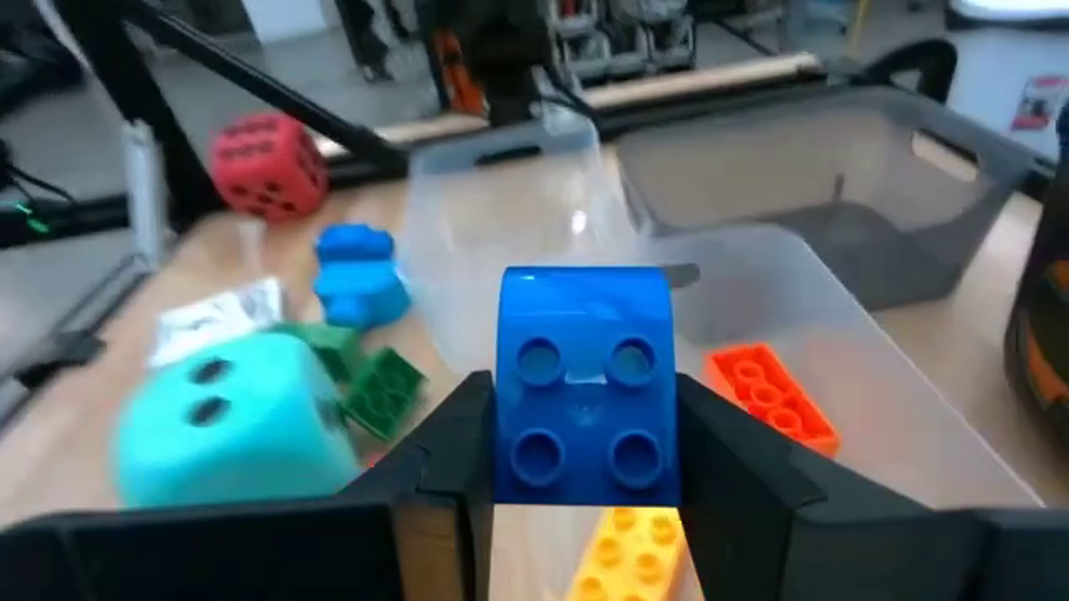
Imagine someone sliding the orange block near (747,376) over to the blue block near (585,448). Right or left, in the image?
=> left
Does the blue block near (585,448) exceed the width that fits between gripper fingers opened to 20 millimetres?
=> yes
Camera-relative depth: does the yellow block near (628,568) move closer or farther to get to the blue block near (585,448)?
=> closer
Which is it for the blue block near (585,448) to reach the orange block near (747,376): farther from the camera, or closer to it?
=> farther
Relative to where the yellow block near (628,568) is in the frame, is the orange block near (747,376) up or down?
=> up
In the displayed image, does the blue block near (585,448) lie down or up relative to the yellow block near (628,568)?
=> up
